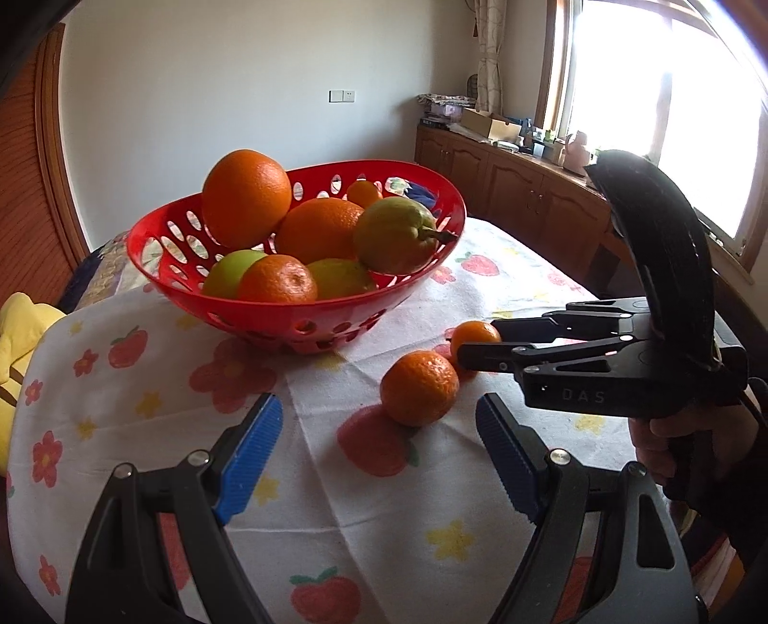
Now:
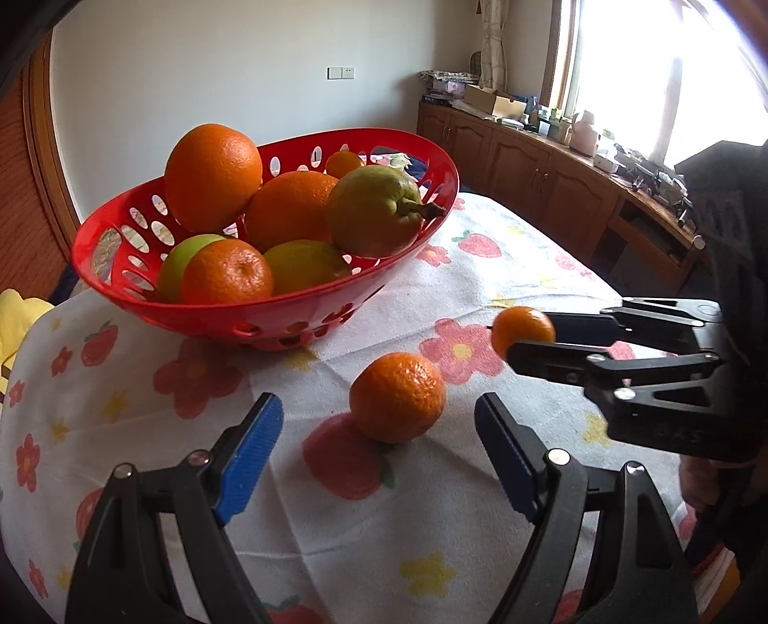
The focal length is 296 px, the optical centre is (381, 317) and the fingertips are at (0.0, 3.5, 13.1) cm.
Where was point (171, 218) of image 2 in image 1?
[204, 233]
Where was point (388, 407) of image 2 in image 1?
[415, 393]
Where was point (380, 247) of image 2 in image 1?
[402, 266]
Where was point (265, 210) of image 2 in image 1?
[298, 232]
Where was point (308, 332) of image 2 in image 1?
[340, 336]
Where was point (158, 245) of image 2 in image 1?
[194, 257]
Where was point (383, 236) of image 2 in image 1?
[405, 257]
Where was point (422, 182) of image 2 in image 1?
[433, 210]
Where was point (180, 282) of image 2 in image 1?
[237, 287]
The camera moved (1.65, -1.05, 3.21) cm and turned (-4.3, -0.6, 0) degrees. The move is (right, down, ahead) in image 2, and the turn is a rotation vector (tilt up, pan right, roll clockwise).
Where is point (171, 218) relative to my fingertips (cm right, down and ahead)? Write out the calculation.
Match in image 1: (204, 233)
Lens distortion: too large to triangulate
Depth ≈ 18.9 cm
Right of the camera ≈ -17.5 cm
Down from the camera ≈ -8.3 cm
Offset = (right, down, depth) - fingertips = (-17.5, -8.3, 18.9) - (0.0, 3.5, 13.1) = (-17.5, -11.8, 5.8) cm
Is that point where the fingertips would close? no
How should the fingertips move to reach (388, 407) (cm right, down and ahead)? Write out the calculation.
Match in image 1: (415, 393)
Lens distortion: small
Without the rotation = (415, 393) rotated by (4.3, 0.6, 0) degrees = (418, 370)
Parallax in y = 370 - 407 = -37 px
Pixels from centre = 370 - 317 = 53 px
Depth = (focal length · move down - pixels from centre · move ahead) / parallax = (296 · (-1.05) - 53 · 3.21) / (-37) = (-310.8 - 170.13) / (-37) = -480.93 / (-37) = 13.0 cm
Right of the camera = (x - centre x) · depth / focal length = (388 - 381) · 13.0 / 296 = 0.3 cm
Down from the camera = (y - centre y) · depth / focal length = (407 - 317) · 13.0 / 296 = 4.0 cm
Offset = (right, down, depth) - fingertips = (0.3, 4.0, 13.0) - (0.0, 3.5, 13.1) = (0.3, 0.5, -0.1) cm
Is that point where the fingertips would close? yes
